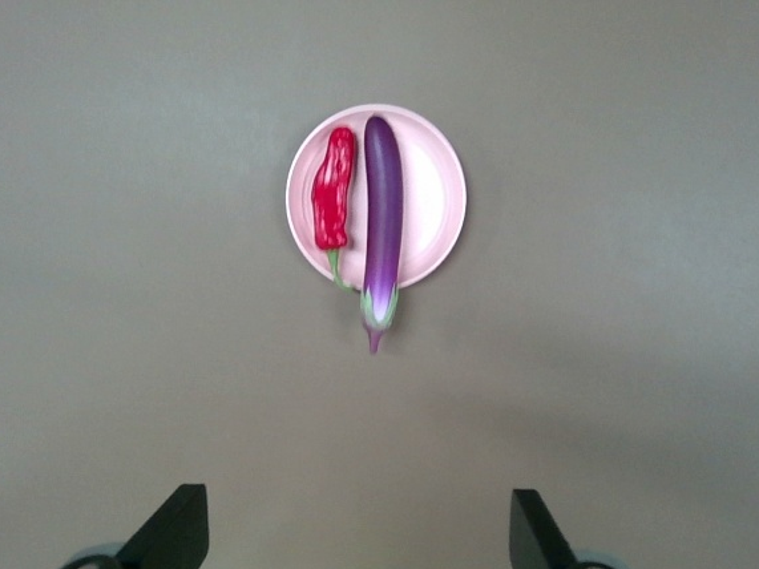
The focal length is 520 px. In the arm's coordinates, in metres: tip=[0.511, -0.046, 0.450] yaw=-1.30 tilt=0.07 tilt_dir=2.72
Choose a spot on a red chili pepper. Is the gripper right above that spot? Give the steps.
Red chili pepper: pixel (332, 178)
Spot straight below the gripper: (400, 323)
Gap right in the image ≈ -0.068 m
Gap up in the image ≈ 0.163 m
Image right, in the arm's axes = (cos(yaw), sin(yaw)) = (cos(-1.30), sin(-1.30)) = (0.267, -0.964)
Image up, in the arm's axes = (-sin(yaw), cos(yaw)) = (0.964, 0.267)
Move = gap right × image right + gap up × image up = -0.068 × (0.267, -0.964) + 0.163 × (0.964, 0.267) = (0.139, 0.109) m
Target = tip + move = (0.511, -0.046) + (0.139, 0.109) = (0.650, 0.063) m
Distance to move = √(0.139² + 0.109²) = 0.177 m
Lined up (within 0.02 m)? 0.177 ≥ 0.02, so no
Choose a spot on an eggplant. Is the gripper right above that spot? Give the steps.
Eggplant: pixel (383, 166)
Spot straight below the gripper: (400, 323)
Gap right in the image ≈ -0.013 m
Gap up in the image ≈ 0.172 m
Image right, in the arm's axes = (cos(yaw), sin(yaw)) = (cos(-1.30), sin(-1.30)) = (0.267, -0.964)
Image up, in the arm's axes = (-sin(yaw), cos(yaw)) = (0.964, 0.267)
Move = gap right × image right + gap up × image up = -0.013 × (0.267, -0.964) + 0.172 × (0.964, 0.267) = (0.162, 0.058) m
Target = tip + move = (0.511, -0.046) + (0.162, 0.058) = (0.673, 0.012) m
Distance to move = √(0.162² + 0.058²) = 0.172 m
Lined up (within 0.02 m)? 0.172 ≥ 0.02, so no
